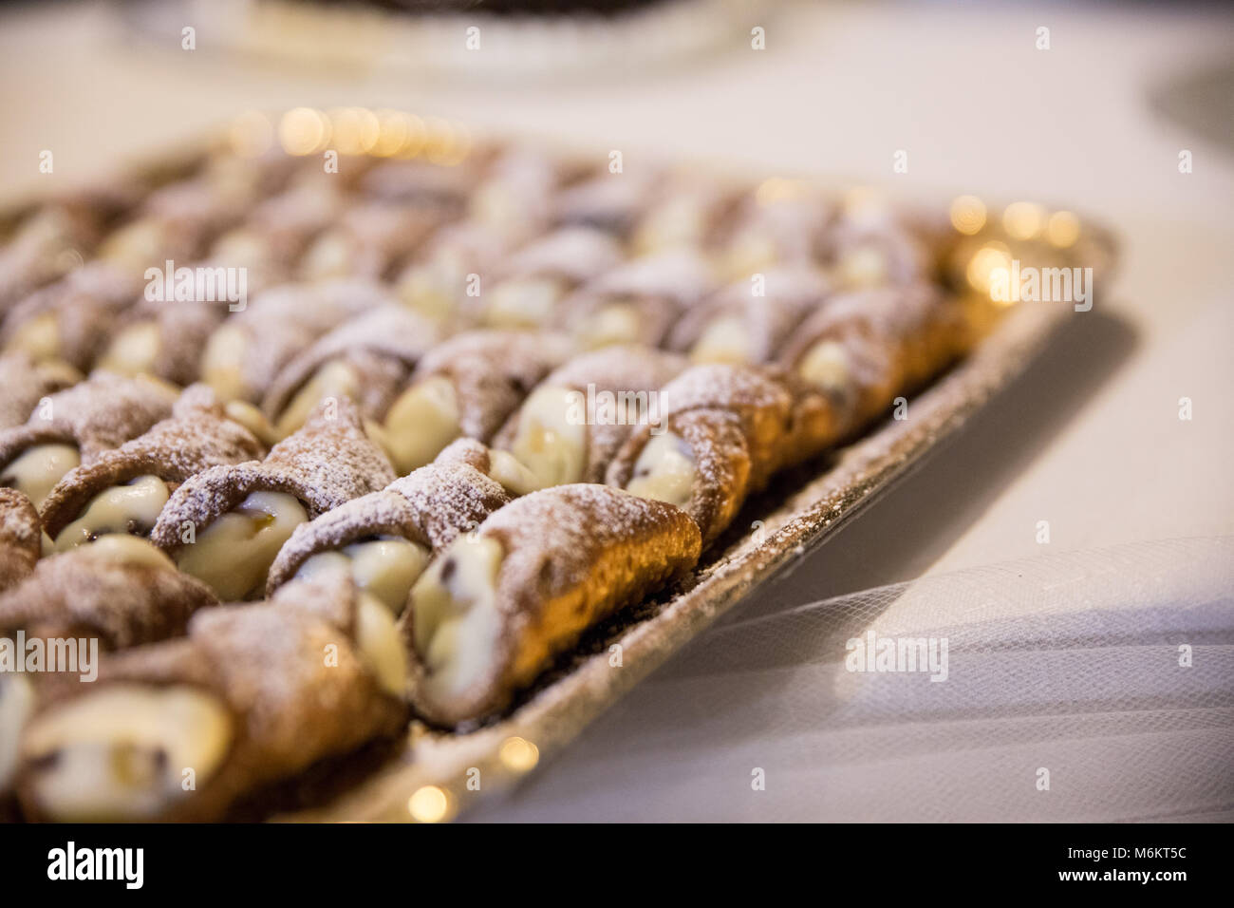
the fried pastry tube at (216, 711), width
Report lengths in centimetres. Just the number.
3.1
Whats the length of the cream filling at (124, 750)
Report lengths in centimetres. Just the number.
3.4
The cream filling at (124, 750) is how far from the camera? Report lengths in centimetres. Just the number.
27.3
